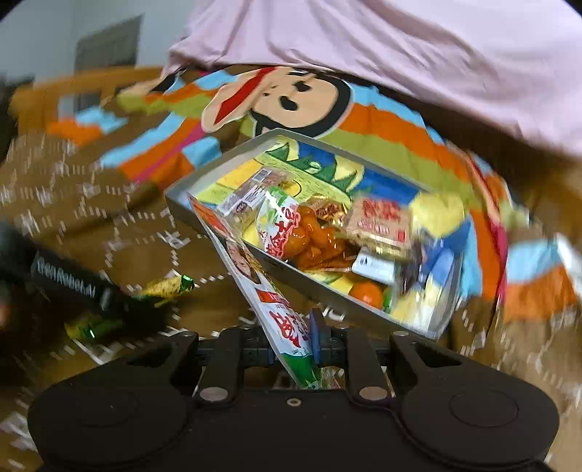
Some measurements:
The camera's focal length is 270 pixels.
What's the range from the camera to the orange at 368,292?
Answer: Its depth is about 0.238 m.
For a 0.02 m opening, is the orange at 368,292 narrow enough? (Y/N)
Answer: N
